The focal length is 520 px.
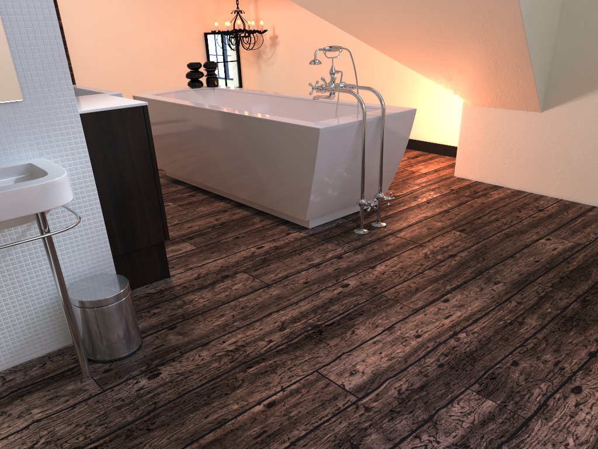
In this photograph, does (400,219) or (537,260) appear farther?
(400,219)

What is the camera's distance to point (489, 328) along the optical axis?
2.09 metres

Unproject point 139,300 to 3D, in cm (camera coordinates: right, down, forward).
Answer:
(-73, 25, 238)

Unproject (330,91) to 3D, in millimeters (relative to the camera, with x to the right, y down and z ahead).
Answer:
(176, -850, 2865)

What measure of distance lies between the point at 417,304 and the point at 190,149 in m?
2.12

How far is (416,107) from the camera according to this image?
15.7 ft

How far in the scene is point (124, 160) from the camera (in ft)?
7.27

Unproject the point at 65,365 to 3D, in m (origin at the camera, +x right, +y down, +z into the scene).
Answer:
(-0.88, 0.45, 1.94)

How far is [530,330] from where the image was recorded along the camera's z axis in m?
2.07

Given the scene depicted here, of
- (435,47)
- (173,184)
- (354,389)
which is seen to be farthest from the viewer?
(173,184)

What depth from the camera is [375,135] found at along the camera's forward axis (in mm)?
2939

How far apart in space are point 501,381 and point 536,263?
3.37ft

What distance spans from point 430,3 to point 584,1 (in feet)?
2.91

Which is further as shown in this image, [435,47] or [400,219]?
[435,47]

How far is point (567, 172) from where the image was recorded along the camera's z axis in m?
3.42

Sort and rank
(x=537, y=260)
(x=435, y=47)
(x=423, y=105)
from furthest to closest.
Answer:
(x=423, y=105) → (x=435, y=47) → (x=537, y=260)

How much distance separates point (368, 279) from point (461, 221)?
100 centimetres

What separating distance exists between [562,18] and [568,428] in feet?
8.62

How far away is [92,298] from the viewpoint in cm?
182

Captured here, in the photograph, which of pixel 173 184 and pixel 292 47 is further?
pixel 292 47

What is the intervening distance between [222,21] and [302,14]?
0.99m

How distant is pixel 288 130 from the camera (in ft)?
9.15

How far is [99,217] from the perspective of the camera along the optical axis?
1966 millimetres
